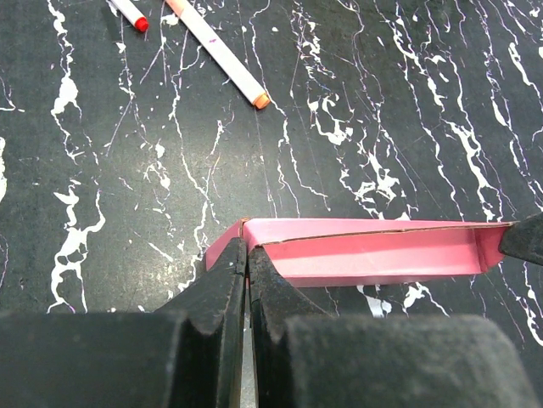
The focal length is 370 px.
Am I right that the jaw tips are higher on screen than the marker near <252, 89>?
no
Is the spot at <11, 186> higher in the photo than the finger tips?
yes
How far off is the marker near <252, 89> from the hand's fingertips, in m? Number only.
0.151
